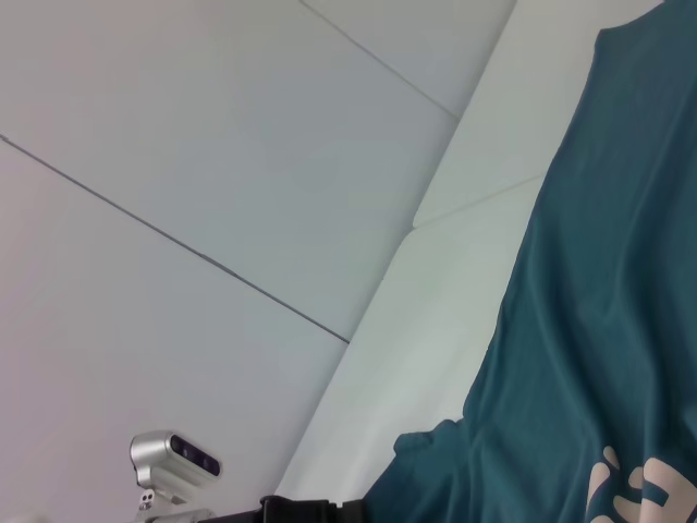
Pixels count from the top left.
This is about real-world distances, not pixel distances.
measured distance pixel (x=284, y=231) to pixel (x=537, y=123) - 0.370 metres.
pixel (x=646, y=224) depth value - 0.451 metres.
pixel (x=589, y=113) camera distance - 0.610 metres.
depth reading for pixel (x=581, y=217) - 0.534 metres.
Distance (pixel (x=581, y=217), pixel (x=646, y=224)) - 0.085 metres.
